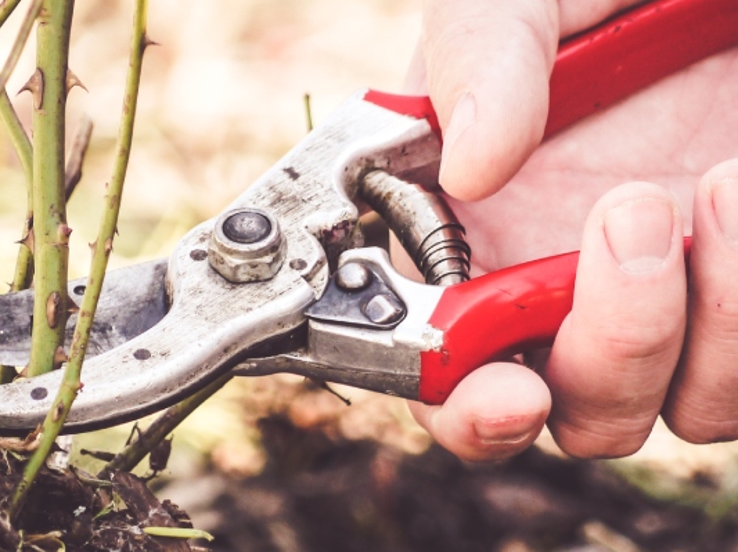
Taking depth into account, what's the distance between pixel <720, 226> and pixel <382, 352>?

57 mm

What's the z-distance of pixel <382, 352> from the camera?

223 mm

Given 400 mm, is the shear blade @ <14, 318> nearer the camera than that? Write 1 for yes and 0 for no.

1

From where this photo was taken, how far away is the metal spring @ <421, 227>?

242 mm

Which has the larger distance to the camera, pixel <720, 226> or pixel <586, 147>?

pixel <586, 147>

